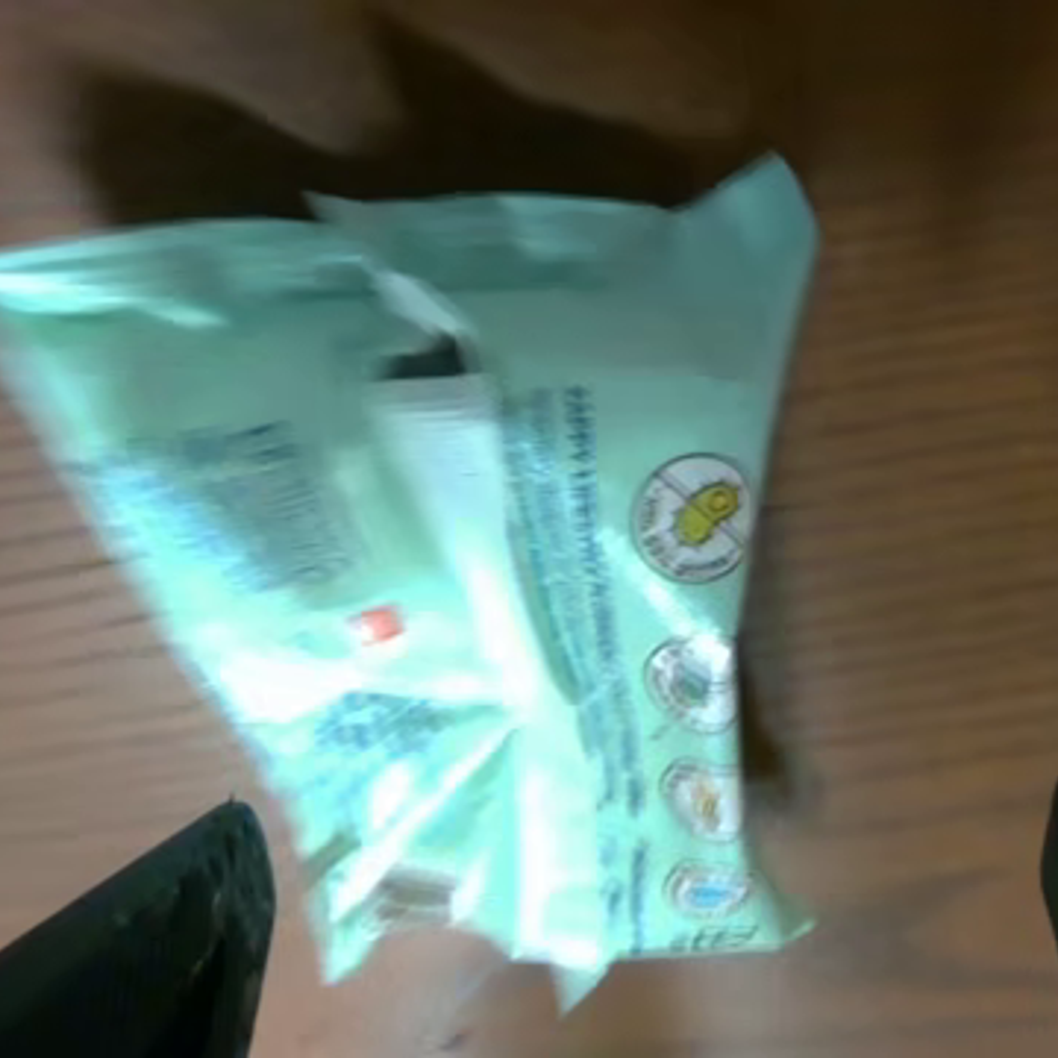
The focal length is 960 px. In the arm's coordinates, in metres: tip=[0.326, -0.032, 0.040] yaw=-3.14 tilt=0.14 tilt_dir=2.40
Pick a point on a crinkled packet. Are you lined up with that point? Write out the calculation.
Crinkled packet: at (404, 412)
Where the gripper would land: (599, 578)
Error right in the image: about -0.021 m
Error up in the image: about 0.039 m
Image right, in the arm's axes = (cos(yaw), sin(yaw)) = (cos(-3.14), sin(-3.14)) = (-1.000, -0.002)
Image up, in the arm's axes = (-sin(yaw), cos(yaw)) = (0.002, -1.000)
Move = error right * image right + error up * image up = -0.021 * (-1.000, -0.002) + 0.039 * (0.002, -1.000) = (0.021, -0.039) m
Goal = tip + move = (0.326, -0.032) + (0.021, -0.039) = (0.347, -0.071) m
Length of the move = sqrt(0.021^2 + (-0.039)^2) = 0.044 m
Lined up (within 0.02 m)? 0.044 >= 0.02, so no
